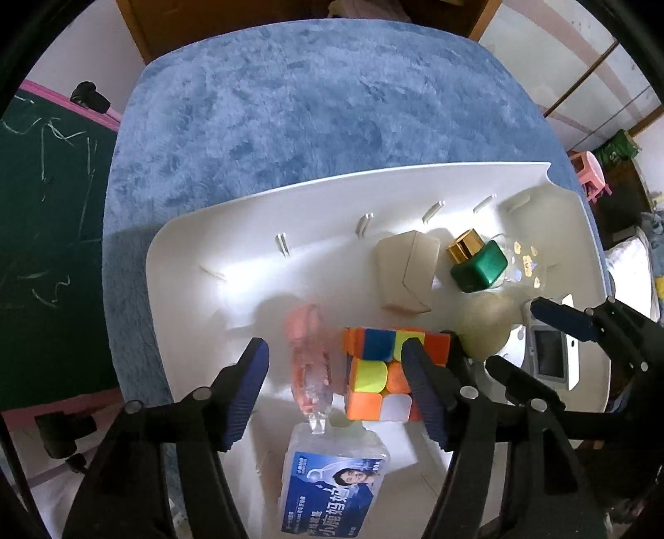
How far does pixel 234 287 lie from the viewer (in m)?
0.184

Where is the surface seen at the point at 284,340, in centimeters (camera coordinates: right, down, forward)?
(-3.6, 4.6, 18.1)

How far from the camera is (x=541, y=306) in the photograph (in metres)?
0.135

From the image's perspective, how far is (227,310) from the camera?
0.180m

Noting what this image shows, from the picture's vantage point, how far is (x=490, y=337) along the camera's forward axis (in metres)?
0.159

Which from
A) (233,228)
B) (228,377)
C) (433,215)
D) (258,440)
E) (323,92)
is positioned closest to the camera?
(228,377)

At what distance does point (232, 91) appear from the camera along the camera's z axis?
0.216 meters

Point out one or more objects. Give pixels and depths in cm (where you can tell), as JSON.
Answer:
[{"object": "pink cap", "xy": [302, 323]}, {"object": "blue label", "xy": [332, 489], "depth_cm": 11.1}, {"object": "blue plush bench", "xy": [311, 104], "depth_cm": 21.9}, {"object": "white tray", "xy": [332, 187], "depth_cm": 11.9}, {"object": "puzzle cube", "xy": [386, 373], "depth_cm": 13.1}]

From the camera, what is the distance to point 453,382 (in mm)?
81

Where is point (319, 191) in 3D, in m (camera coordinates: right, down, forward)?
(-0.006, -0.042, 0.120)

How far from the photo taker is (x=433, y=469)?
0.171 metres

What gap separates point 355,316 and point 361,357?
59 mm

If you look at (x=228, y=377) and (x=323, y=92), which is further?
(x=323, y=92)

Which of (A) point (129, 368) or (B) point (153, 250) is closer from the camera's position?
(B) point (153, 250)

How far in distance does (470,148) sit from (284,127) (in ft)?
0.661

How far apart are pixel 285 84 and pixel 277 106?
40 millimetres

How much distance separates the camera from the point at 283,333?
0.182m

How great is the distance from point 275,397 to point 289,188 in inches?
5.83
